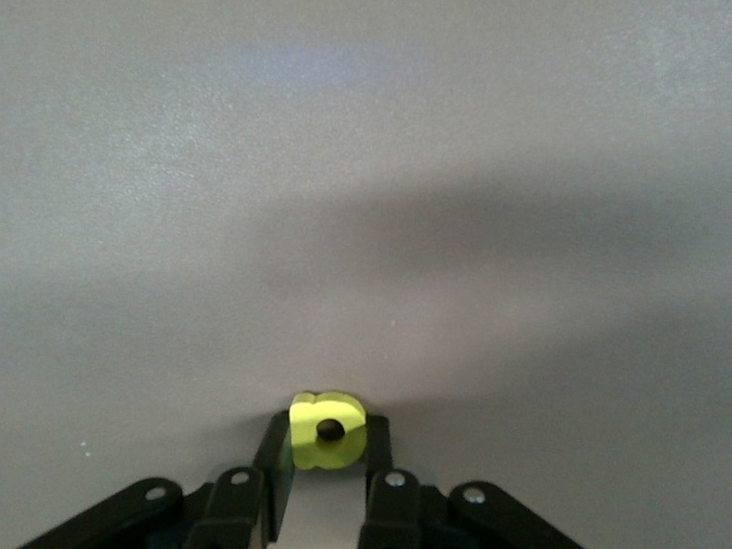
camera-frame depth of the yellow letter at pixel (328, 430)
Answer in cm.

15.3 cm

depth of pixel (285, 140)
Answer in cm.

14.1 cm

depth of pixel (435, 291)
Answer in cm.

14.7 cm

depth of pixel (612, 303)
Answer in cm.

14.5 cm

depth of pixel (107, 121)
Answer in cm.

14.3 cm

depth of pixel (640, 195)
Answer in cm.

13.8 cm

